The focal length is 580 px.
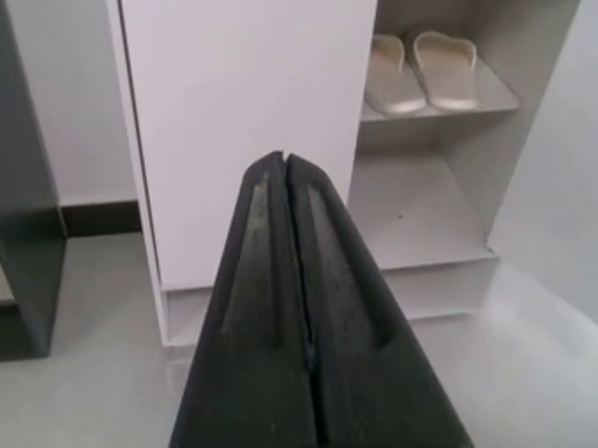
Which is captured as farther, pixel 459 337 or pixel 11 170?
pixel 459 337

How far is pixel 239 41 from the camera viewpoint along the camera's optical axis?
1.817ft

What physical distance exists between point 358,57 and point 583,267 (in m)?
0.404

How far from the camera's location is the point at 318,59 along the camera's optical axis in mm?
584

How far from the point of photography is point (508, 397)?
2.872 feet

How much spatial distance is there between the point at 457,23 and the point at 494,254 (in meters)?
0.358

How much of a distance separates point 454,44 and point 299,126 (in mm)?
302

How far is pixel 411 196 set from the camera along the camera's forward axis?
3.070 ft

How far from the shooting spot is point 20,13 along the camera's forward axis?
2.456 ft

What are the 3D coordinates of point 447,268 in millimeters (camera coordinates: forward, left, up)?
(900, -221, -67)

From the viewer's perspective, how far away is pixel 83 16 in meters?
0.770

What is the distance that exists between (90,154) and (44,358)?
33.1cm

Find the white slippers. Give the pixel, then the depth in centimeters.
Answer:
(426, 67), 78.4 centimeters

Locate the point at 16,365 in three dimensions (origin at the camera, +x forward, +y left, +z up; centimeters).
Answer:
(82.3, 41.9, -21.2)

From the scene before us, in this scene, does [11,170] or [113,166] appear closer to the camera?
[11,170]

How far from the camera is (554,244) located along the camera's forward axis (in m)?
0.777

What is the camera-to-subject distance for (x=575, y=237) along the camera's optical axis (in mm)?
750
